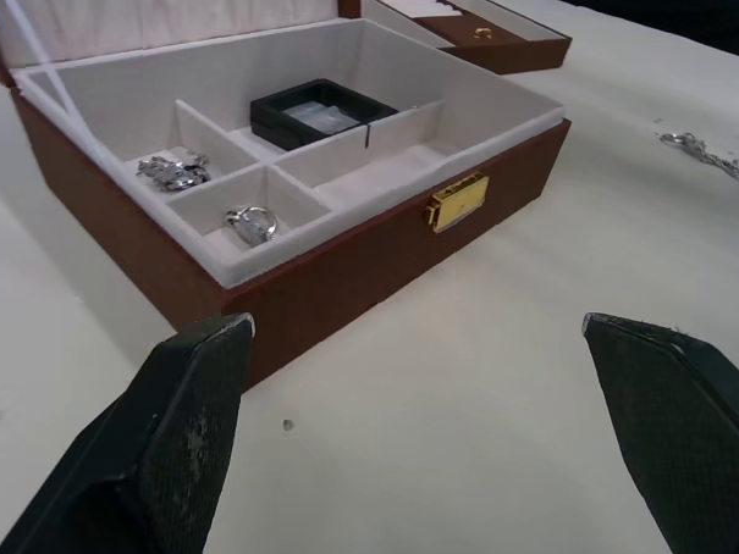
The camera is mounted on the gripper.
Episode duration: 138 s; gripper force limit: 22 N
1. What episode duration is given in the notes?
138 s
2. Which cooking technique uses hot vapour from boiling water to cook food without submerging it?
Steaming
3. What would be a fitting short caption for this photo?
Open jewelry box on a pale table
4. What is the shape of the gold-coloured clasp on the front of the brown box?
Rectangular
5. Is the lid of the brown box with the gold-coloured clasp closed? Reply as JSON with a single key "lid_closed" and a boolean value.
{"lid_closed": false}
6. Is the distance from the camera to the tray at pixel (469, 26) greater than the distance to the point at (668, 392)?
yep
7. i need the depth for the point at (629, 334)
8.5cm
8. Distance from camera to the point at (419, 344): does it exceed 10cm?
yep
